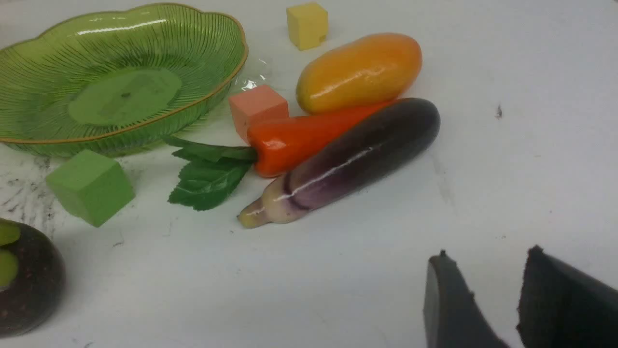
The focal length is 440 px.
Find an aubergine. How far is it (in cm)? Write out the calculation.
Position in the image: (396, 133)
Edge pixels: (246, 228), (436, 108)
Apparent size = √((436 − 246)² + (228 − 108)²) = 225 px
Physical size ≈ 16.4 cm
Distance from the camera = focal length × physical size / apparent size = 440 × 16.4 / 225 = 32.1 cm
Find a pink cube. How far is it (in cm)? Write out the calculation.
Position in the image: (258, 105)
Edge pixels: (234, 123), (278, 93)
Apparent size = √((278 − 234)² + (123 − 93)²) = 53 px
Physical size ≈ 4.4 cm
Distance from the camera = focal length × physical size / apparent size = 440 × 4.4 / 53 = 36.5 cm
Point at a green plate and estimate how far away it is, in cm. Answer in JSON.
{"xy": [123, 74], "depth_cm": 46.6}
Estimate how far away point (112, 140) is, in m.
0.326
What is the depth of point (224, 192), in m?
0.307
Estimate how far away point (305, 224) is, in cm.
29.1
